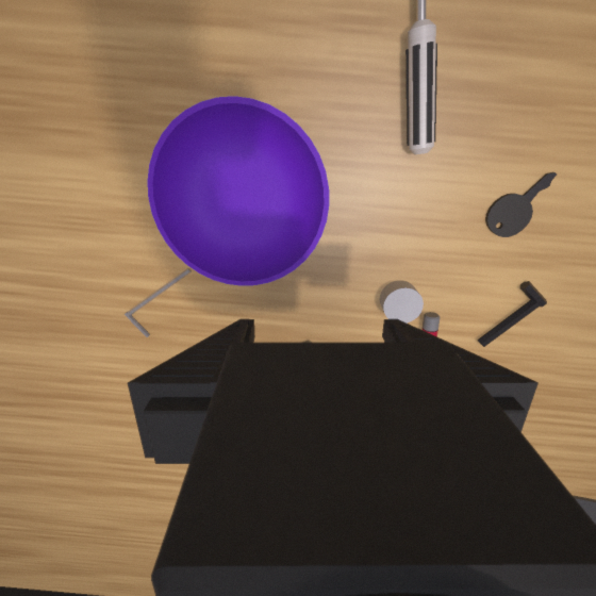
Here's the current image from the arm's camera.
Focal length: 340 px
Question: is the hex key at <151, 298> nearer to camera compared to the bowl at <238, 191>
Answer yes or no.
Answer: no

Question: For this image, determine the depth of the screwdriver at <421, 82>.
Answer: Around 16.9 cm.

Question: What's the distance to the cap at <401, 301> from the camera position?
Answer: I'd say 21.7 cm.

Question: Could you estimate how far pixel <26, 143> is from the camera?
Answer: Its depth is about 20.1 cm.

Question: From this vantage point, how far off is pixel <518, 186>?
Answer: About 20.0 cm.

Question: How far does pixel <2, 321> lie from the point of view of this shot?
Answer: It's about 25.1 cm away.

Question: What is the depth value of pixel <180, 18>?
Answer: 17.4 cm or so.

Question: Give the depth of pixel <188, 174> relative to the camera.
Answer: Roughly 19.8 cm from the viewpoint.

